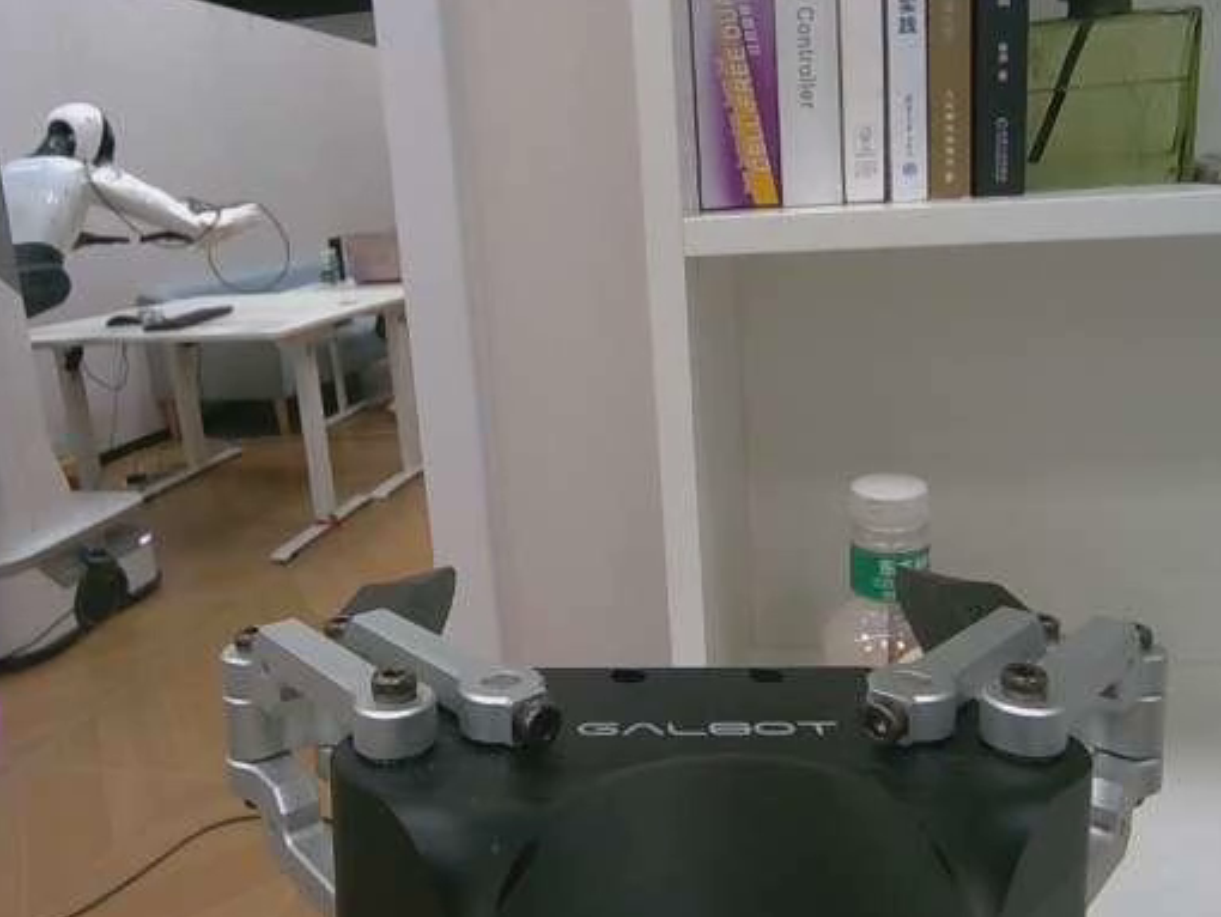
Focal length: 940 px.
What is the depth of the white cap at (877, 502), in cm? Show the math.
Actual size ≈ 3.9 cm
Opposite edges: (848, 502), (927, 502)
Size in pixels = 927 - 848 = 79 px
Distance = focal length · actual size / size in pixels = 940 · 3.9 / 79 = 46.4 cm
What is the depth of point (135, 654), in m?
2.364
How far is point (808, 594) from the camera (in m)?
0.718
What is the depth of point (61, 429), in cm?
355.6
